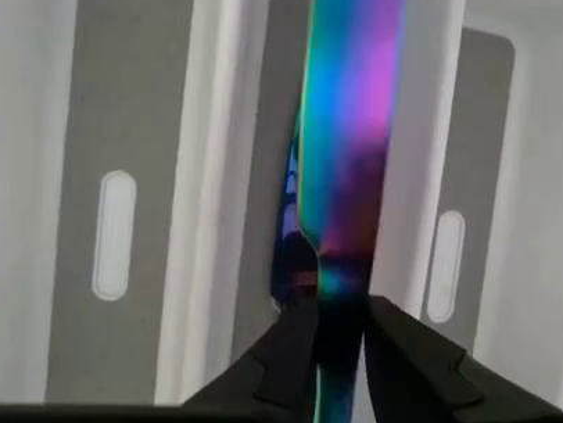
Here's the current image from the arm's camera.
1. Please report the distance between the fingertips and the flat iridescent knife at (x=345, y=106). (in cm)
4.8 cm
